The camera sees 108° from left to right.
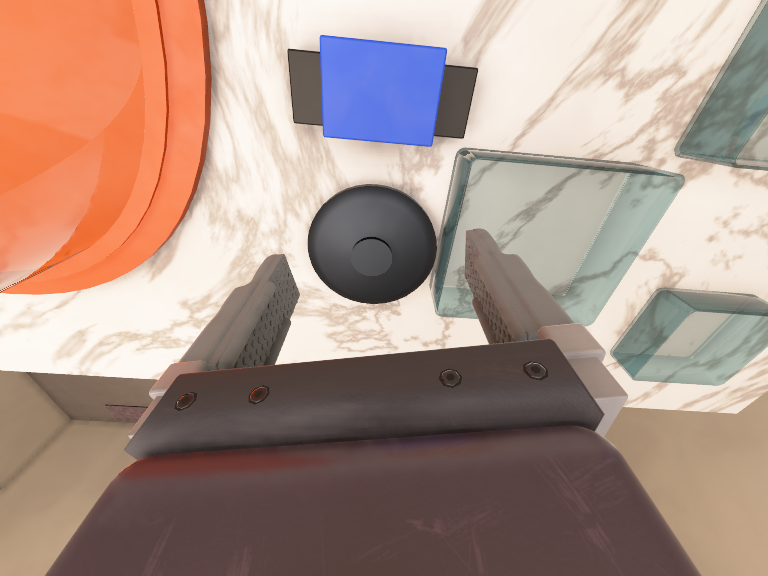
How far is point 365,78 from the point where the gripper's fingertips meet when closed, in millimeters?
175

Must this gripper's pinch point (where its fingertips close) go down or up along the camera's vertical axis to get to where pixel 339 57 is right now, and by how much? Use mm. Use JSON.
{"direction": "up", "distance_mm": 170}

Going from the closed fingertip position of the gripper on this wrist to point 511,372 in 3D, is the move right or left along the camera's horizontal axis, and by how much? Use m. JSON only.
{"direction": "right", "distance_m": 0.031}

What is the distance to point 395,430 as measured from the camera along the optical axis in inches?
2.07

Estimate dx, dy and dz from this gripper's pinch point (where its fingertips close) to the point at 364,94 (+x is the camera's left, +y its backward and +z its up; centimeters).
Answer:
(1.2, -8.1, 14.9)

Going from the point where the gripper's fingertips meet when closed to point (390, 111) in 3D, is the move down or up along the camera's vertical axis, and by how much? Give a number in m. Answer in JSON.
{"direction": "up", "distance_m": 0.139}

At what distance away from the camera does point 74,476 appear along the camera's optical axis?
1693mm

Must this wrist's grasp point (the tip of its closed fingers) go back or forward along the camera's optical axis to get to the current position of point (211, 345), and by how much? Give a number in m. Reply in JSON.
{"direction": "back", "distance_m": 0.059}

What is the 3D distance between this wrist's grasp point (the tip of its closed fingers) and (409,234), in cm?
22.5

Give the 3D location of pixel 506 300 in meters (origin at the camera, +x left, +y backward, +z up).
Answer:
(-0.041, -0.094, -0.004)

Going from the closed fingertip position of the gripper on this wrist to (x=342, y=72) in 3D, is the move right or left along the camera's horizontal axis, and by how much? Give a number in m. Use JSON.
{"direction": "left", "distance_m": 0.030}

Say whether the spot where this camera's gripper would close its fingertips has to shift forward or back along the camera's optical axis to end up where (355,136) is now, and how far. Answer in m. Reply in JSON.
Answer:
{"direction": "forward", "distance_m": 0.098}

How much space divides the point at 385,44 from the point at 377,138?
0.213 feet

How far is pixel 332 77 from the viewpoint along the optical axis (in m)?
0.228

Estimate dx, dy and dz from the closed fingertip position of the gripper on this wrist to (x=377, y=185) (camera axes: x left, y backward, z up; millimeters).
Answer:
(4, -191, 114)

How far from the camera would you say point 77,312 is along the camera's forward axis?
1.546 ft

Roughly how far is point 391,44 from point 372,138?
0.218 feet

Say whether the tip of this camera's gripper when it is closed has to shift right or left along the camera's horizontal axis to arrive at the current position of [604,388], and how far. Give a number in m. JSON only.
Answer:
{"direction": "right", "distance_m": 0.055}

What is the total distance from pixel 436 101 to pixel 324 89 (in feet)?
0.309

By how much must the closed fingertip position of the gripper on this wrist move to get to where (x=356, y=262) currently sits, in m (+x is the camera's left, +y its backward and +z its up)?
(0.033, -0.226, 0.022)
